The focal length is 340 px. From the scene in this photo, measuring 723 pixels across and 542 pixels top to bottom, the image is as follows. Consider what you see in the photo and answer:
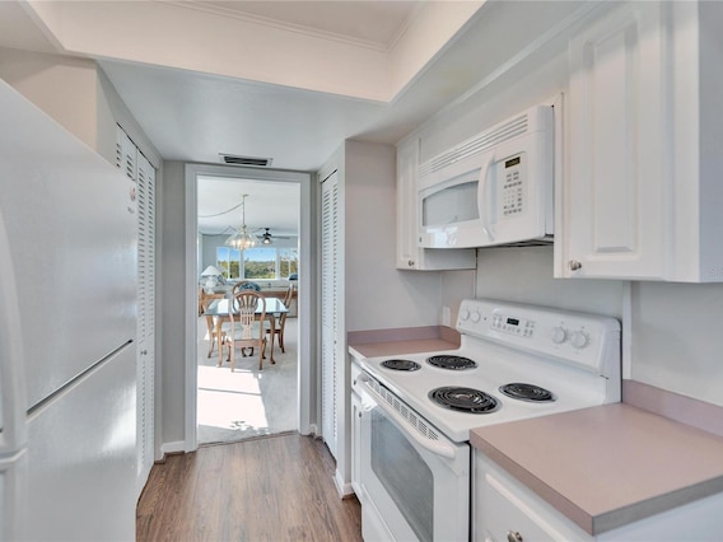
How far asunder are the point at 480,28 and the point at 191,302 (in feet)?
7.79

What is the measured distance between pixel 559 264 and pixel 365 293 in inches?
45.8

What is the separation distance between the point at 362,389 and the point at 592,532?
109cm

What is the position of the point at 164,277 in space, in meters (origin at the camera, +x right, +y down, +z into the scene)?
(-1.45, 0.05, 2.43)

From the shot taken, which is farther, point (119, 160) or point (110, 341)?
point (119, 160)

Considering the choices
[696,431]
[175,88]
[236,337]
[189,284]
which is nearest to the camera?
[696,431]

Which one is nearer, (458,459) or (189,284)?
(458,459)

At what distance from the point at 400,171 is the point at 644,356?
58.7 inches

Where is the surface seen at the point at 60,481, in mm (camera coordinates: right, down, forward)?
(-594, 415, 643)

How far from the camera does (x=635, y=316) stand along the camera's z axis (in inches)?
46.5

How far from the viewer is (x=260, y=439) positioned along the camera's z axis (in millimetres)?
2707

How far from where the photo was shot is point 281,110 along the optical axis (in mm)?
1688

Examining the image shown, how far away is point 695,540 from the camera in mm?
829

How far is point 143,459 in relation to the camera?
2.03 meters

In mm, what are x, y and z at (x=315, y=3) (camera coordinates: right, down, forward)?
(-187, -1058, 1335)

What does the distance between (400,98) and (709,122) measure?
3.59 ft

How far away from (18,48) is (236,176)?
58.6 inches

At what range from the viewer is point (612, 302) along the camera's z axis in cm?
126

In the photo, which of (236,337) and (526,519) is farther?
(236,337)

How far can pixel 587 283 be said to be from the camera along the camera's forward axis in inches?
52.8

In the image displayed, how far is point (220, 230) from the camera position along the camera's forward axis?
917 cm

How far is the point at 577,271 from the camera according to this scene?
1096 mm

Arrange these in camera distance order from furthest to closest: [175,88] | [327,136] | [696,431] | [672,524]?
[327,136]
[175,88]
[696,431]
[672,524]
